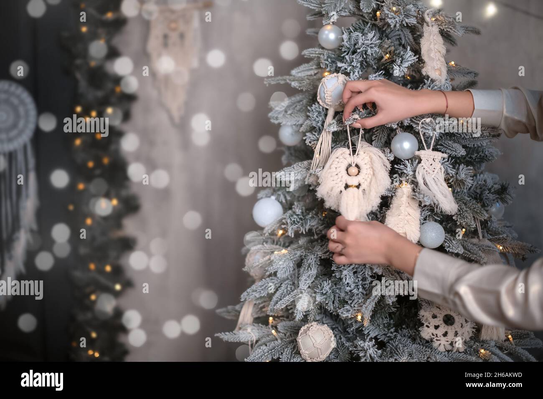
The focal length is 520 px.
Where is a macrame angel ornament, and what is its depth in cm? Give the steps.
Pixel: (354, 180)
Endpoints: (341, 213), (367, 144)
Size in the image = √((367 − 341)² + (213 − 144)²) = 74 px
Real size ≈ 14.0 cm
Distance from the camera = focal length × real size / size in the image = 520 × 14.0 / 74 = 98.4 cm
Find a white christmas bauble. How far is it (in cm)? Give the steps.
Pixel: (315, 342)
Endpoints: (308, 361), (322, 324)
Size in the image = √((322 − 308)² + (361 − 324)²) = 40 px
Real size ≈ 7.8 cm
Distance from the camera = focal length × real size / size in the image = 520 × 7.8 / 40 = 101.4 cm
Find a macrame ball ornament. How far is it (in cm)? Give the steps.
Pixel: (333, 104)
Endpoints: (315, 170), (335, 73)
Size in the image = √((335 − 315)² + (170 − 73)²) = 99 px
Real size ≈ 19.5 cm
Distance from the camera = focal length × real size / size in the image = 520 × 19.5 / 99 = 102.4 cm
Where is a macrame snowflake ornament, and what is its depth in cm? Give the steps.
Pixel: (445, 328)
Endpoints: (418, 314), (467, 339)
Size in the image = √((467 − 418)² + (339 − 314)²) = 55 px
Real size ≈ 10.9 cm
Distance from the camera = focal length × real size / size in the image = 520 × 10.9 / 55 = 103.1 cm
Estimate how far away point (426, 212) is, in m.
1.014
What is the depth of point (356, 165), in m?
0.986
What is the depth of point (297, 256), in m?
1.077
